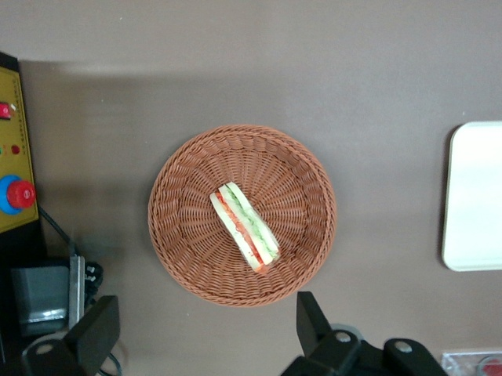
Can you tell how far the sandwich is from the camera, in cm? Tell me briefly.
Close to 44.5 centimetres.
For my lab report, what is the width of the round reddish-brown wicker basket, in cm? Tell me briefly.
Maybe 29.4 centimetres.
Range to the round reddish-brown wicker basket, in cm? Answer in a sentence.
I'd say 51.6 centimetres.
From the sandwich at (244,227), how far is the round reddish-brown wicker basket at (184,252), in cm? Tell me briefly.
Somewhere around 13.5 centimetres.
